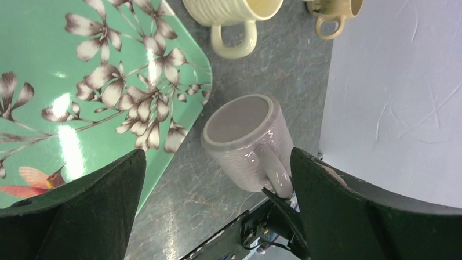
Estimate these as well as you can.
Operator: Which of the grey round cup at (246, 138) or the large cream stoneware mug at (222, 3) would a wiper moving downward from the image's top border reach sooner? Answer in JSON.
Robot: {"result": "the large cream stoneware mug"}
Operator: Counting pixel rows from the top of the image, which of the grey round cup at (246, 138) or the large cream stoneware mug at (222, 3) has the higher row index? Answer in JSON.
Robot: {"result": "the grey round cup"}
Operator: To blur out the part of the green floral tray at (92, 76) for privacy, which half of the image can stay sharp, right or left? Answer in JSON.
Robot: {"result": "right"}
